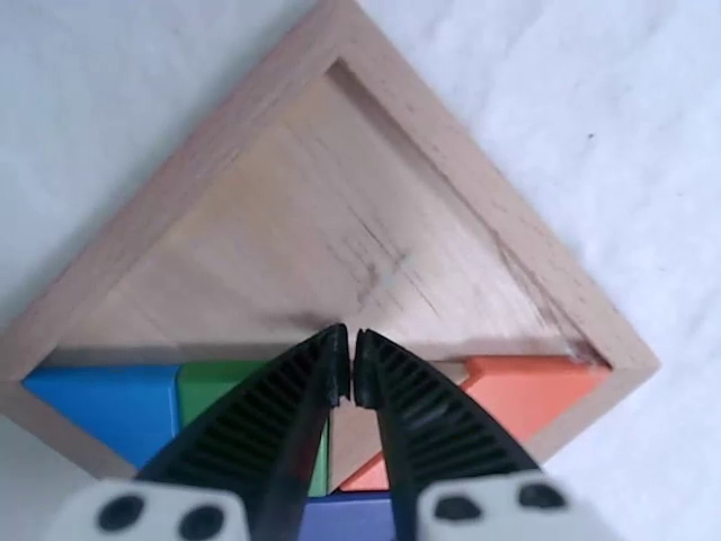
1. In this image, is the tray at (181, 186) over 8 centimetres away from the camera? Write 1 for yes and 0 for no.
1
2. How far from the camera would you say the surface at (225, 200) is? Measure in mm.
109 millimetres from the camera.
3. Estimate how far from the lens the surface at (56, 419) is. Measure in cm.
Maybe 11.2 centimetres.
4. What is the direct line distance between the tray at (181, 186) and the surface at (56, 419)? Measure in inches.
2.3 inches or so.
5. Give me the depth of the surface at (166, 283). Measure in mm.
Its depth is about 113 millimetres.
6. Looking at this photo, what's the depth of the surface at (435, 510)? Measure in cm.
Around 7.1 centimetres.
